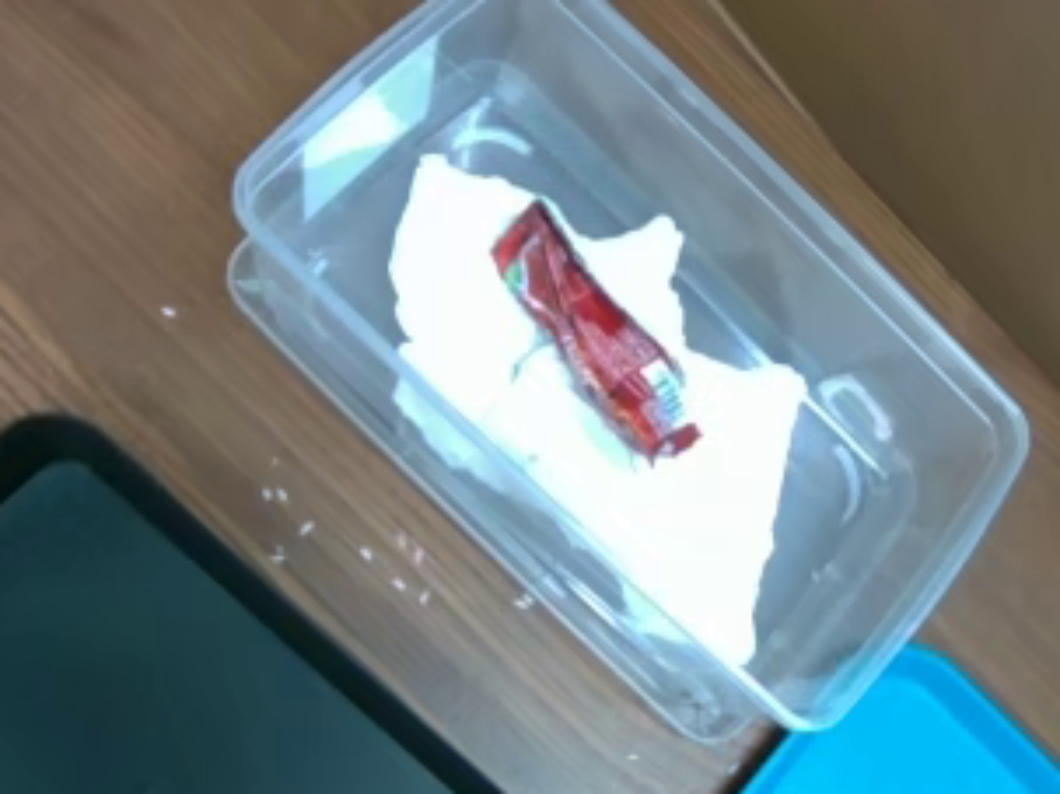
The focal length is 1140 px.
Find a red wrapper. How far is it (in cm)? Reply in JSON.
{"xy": [624, 365], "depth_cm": 53.0}
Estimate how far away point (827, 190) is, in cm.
63.1
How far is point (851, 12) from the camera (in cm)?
57.5
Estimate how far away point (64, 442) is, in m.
0.48
